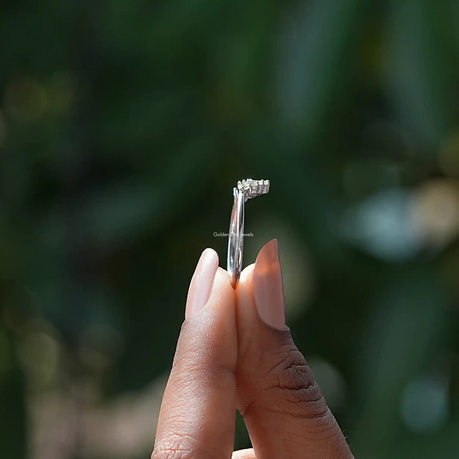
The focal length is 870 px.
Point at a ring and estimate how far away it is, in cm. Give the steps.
Pixel: (238, 223)
Endpoints: (231, 284), (250, 178)
Size in pixels = √((250 − 231)² + (284 − 178)²) = 108 px
Physical size ≈ 1.9 cm
Distance = focal length × physical size ÷ size in pixels = 870 × 1.9 ÷ 108 = 15.3 cm
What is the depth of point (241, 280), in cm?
14.6
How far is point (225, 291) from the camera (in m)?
0.14
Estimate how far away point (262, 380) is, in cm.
14.4
